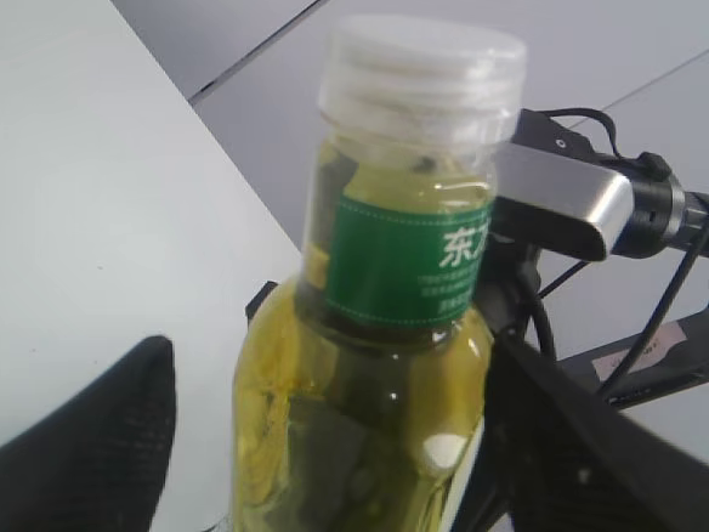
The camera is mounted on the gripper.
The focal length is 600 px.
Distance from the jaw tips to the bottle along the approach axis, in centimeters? 1.1 centimeters.
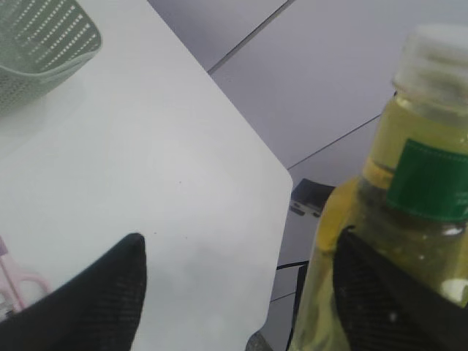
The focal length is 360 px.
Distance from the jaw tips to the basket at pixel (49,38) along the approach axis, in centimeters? 30.0 centimeters.
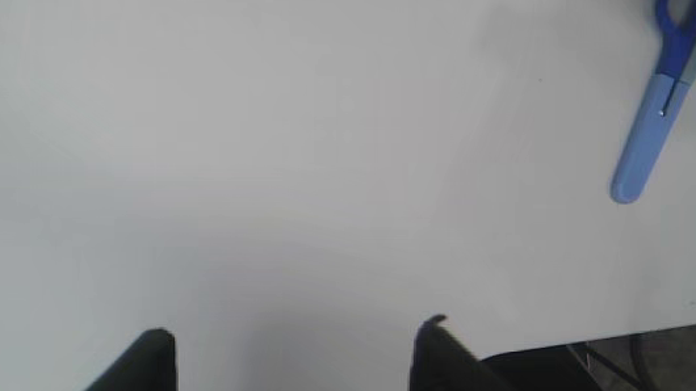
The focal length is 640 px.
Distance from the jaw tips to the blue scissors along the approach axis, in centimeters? 24.5 centimeters.
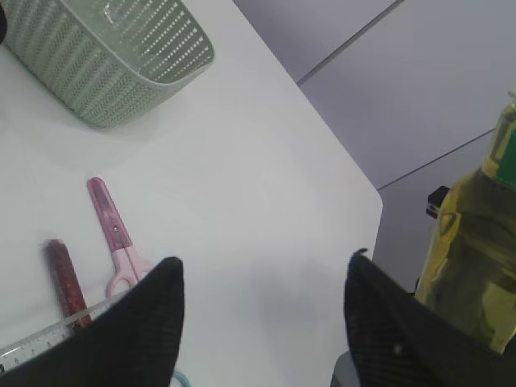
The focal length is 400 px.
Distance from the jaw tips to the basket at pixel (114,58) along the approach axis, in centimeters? 22.4 centimeters.
